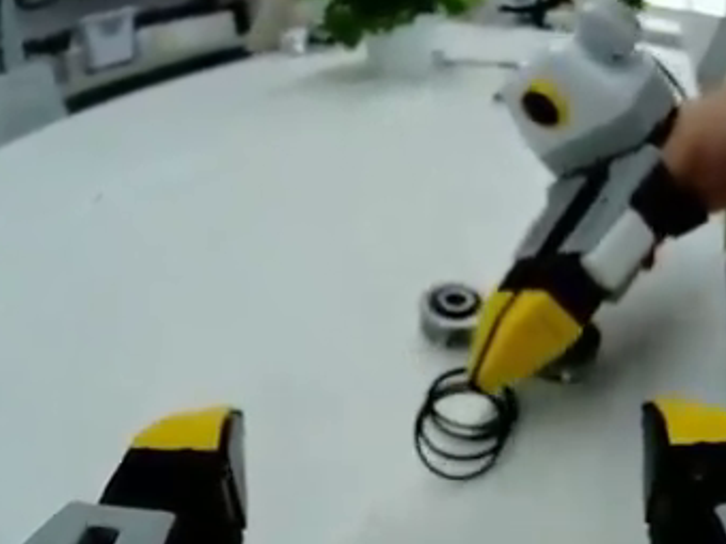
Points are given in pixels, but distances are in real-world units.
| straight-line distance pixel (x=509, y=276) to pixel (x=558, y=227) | 4 cm |
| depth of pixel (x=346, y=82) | 85 cm |
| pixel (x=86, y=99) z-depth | 202 cm |
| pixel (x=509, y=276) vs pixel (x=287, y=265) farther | pixel (x=287, y=265) |
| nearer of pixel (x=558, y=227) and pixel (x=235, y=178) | pixel (x=558, y=227) |
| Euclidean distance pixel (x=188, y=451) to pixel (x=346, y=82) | 86 cm |
